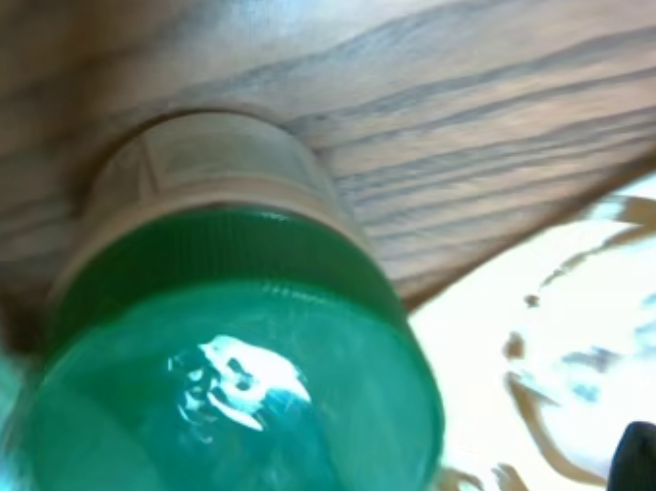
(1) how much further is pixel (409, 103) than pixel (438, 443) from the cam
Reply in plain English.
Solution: The distance from the camera to pixel (409, 103) exceeds that to pixel (438, 443) by 61mm.
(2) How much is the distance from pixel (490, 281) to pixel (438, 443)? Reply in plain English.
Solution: Straight-line distance, pixel (490, 281) to pixel (438, 443): 91mm.
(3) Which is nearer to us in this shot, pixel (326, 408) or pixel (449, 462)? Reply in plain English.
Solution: Between pixel (449, 462) and pixel (326, 408), the nearer to the camera turns out to be pixel (326, 408).
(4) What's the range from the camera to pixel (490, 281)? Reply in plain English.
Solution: The distance from the camera to pixel (490, 281) is 187mm.
